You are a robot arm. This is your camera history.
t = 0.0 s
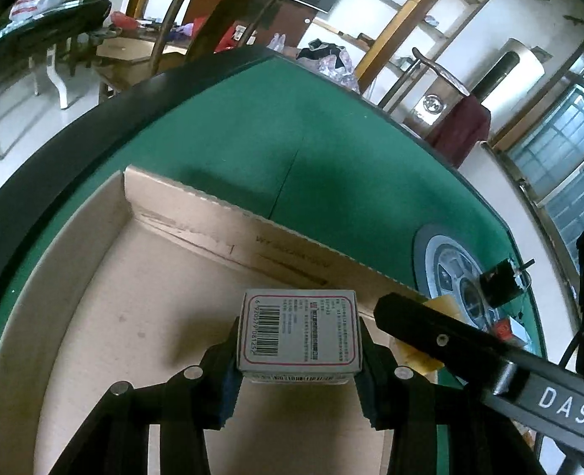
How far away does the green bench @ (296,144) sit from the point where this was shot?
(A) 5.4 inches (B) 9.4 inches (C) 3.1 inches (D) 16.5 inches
(B)
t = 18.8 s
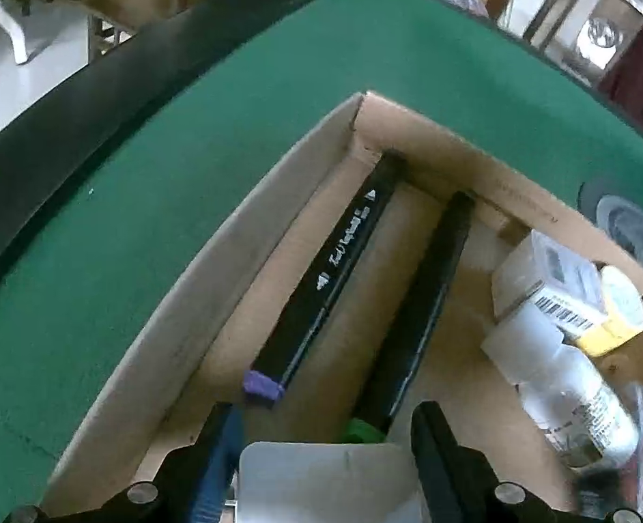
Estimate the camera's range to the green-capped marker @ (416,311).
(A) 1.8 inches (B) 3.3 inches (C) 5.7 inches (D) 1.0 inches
(C)
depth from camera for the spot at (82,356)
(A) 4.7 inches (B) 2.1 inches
(A)
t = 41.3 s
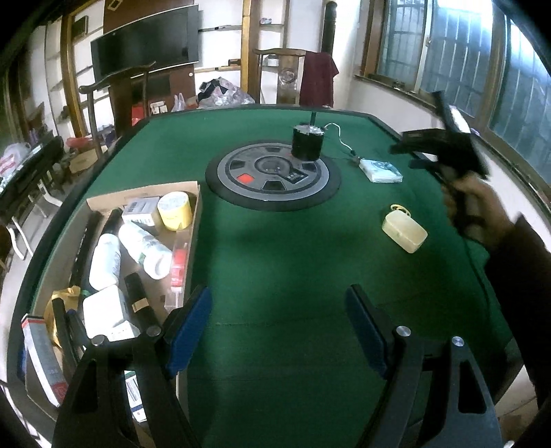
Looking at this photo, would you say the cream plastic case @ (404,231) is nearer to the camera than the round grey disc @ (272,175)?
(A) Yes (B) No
(A)
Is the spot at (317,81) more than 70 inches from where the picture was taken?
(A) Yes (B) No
(B)
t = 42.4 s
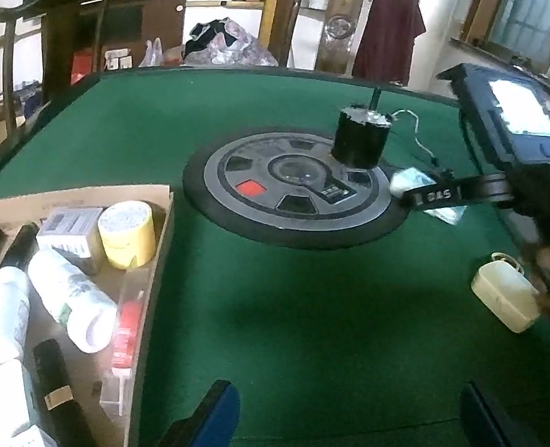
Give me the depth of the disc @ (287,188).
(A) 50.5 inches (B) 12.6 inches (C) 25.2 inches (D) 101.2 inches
(B)
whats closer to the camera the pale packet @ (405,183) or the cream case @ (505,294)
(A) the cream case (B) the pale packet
(A)
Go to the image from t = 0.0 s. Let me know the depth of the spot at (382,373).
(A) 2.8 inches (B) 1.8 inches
(A)
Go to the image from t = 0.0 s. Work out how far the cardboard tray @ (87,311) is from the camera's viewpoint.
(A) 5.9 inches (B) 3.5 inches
(B)
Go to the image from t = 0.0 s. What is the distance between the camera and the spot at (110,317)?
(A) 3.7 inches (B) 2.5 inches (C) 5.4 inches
(A)
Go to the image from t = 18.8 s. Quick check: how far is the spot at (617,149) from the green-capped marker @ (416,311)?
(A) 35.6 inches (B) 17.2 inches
(B)
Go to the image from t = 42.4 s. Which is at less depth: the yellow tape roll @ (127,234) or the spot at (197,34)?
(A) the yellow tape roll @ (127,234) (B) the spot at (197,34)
(A)
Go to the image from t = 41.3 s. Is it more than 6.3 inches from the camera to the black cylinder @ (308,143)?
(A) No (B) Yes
(B)
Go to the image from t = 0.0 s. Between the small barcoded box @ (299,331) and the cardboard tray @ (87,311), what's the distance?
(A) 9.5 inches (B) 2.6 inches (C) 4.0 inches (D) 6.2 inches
(C)
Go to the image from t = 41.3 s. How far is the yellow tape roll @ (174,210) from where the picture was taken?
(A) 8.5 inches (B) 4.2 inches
(A)
